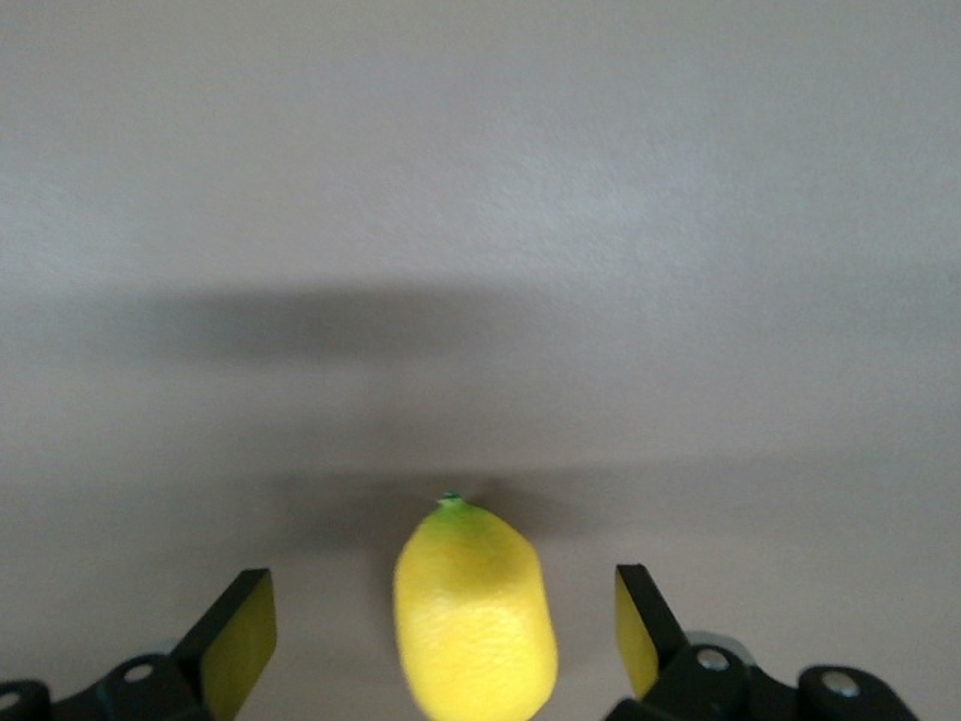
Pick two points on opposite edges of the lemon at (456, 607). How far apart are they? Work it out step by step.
Real size ~ 5.9 cm
Endpoints: (394, 607), (548, 607)
Size in pixels = 548 - 394 = 154 px
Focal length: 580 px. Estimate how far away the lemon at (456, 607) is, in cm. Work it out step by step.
Distance from the camera = focal length * real size / size in pixels = 580 * 5.9 / 154 = 22.2 cm
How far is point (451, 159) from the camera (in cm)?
22.7
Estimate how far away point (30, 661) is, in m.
0.261
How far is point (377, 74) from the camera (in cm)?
22.2
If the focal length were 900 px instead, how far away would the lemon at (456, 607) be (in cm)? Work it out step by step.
Distance from the camera = focal length * real size / size in pixels = 900 * 5.9 / 154 = 34.5 cm
